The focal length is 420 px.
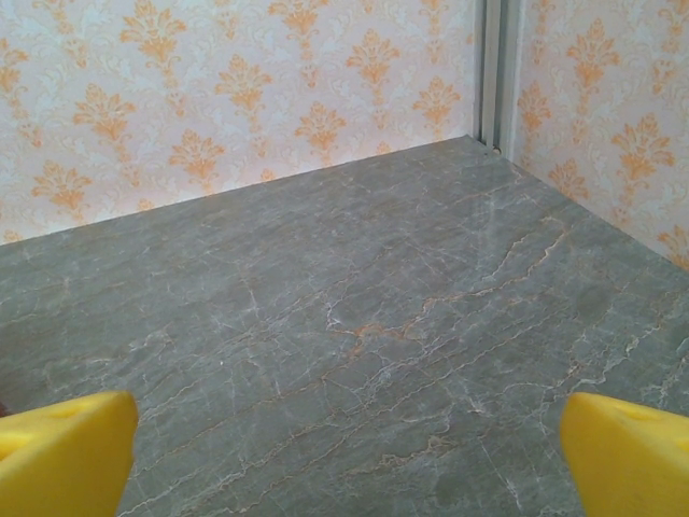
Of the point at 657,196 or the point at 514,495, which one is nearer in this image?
the point at 514,495

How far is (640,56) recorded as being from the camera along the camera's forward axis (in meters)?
0.33

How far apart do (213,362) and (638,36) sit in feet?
1.29

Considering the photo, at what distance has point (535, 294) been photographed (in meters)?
0.27

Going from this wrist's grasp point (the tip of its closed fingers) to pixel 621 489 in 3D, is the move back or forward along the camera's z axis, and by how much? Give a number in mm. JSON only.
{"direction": "back", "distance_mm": 18}

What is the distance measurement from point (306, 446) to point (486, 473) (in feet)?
0.27

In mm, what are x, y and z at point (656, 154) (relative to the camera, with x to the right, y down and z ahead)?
(245, -80, 332)

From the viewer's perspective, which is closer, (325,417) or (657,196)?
(325,417)

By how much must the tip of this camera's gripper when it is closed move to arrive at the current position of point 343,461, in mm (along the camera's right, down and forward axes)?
(-3, 61, 101)

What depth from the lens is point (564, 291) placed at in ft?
0.87

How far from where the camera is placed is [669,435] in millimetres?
71

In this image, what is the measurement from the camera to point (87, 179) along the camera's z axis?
44.7 centimetres

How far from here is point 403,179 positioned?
1.399 feet

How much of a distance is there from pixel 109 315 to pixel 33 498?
0.28 meters

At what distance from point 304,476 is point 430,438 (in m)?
0.06

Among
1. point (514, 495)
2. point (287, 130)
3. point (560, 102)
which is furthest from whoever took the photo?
point (287, 130)

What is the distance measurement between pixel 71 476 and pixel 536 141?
1.643 feet

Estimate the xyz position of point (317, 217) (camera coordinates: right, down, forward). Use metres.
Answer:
(-0.029, -0.035, 0.387)

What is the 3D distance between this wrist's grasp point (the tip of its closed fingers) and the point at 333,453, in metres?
0.12

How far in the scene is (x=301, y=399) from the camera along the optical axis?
0.742 ft

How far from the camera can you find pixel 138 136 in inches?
17.27

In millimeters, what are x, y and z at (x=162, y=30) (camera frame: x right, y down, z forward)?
(-179, -215, 399)

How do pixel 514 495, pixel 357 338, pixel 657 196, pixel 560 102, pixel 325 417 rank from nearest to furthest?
pixel 514 495, pixel 325 417, pixel 357 338, pixel 657 196, pixel 560 102

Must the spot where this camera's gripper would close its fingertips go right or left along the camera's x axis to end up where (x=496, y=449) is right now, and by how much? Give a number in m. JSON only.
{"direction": "right", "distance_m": 0.067}

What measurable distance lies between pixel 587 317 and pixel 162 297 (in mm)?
290

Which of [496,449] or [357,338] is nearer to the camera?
[496,449]

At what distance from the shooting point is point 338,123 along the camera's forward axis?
0.48 metres
